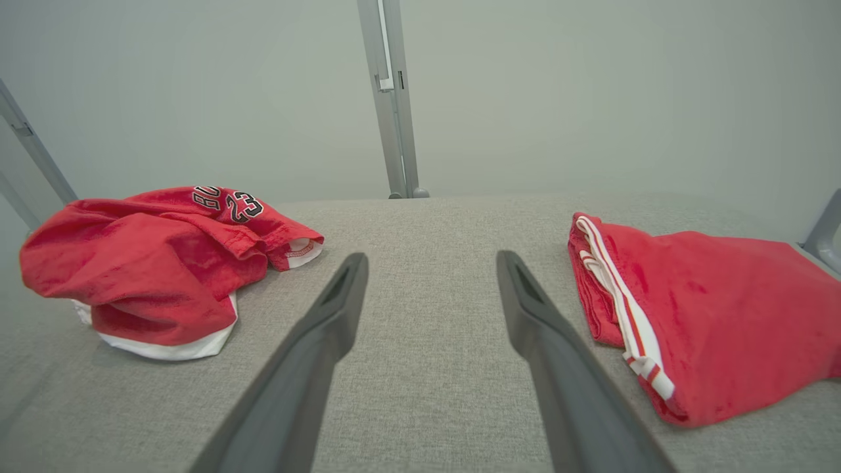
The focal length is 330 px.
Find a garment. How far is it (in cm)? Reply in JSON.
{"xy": [153, 255], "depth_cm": 23.1}
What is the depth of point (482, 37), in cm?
58.5
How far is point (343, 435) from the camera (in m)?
0.188
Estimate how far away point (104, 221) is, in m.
0.247
